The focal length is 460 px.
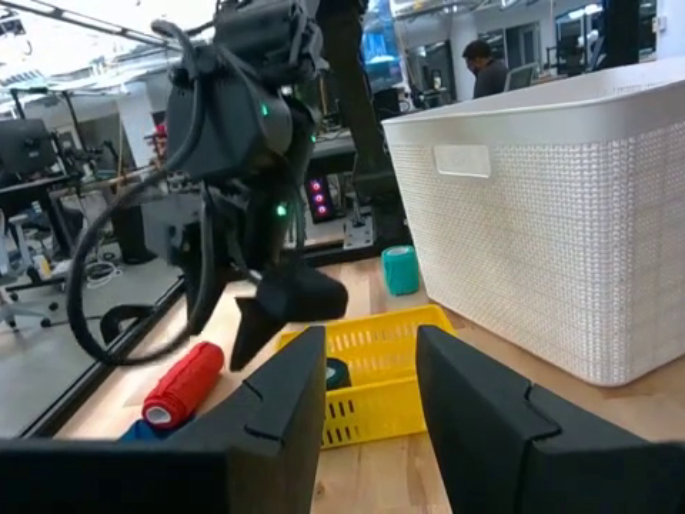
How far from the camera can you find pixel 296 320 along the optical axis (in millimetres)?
328

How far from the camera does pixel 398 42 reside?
458.1cm

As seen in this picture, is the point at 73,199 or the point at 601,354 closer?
the point at 601,354

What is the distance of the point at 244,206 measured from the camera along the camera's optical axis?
1.081 feet

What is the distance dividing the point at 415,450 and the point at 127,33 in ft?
18.300

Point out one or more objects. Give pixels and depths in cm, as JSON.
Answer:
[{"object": "teal roll", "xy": [400, 269], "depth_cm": 59.9}]

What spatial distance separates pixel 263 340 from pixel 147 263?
4383mm

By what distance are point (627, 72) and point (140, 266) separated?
440.1 centimetres

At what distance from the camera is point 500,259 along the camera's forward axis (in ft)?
1.242

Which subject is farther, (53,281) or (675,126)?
(53,281)

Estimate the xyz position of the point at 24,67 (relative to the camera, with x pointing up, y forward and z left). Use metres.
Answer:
(1.976, 4.711, 3.321)

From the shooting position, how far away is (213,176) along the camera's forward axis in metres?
0.276

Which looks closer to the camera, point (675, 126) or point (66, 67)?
point (675, 126)

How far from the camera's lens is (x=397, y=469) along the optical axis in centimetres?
31.6

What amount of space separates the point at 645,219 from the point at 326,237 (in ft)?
2.093

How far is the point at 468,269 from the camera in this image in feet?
1.427

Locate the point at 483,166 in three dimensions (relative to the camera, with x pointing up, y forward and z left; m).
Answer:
(0.068, 0.348, -0.105)

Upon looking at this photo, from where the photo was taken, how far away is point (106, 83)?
4.918 metres
